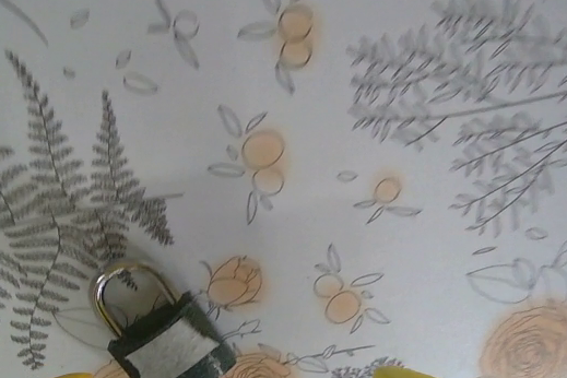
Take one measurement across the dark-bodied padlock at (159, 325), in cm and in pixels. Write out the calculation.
True span ≈ 3.1 cm
Edge pixels: (115, 358), (193, 300)
Apparent span = √((193 − 115)² + (358 − 300)²) = 97 px
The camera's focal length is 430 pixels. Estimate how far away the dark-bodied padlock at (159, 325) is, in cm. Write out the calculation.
Depth = focal length × true span / apparent span = 430 × 3.1 / 97 = 13.7 cm
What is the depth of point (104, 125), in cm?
12.6
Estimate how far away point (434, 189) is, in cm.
13.9
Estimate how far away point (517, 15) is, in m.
0.127
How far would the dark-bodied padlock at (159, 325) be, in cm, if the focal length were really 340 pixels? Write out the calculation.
Depth = focal length × true span / apparent span = 340 × 3.1 / 97 = 10.9 cm
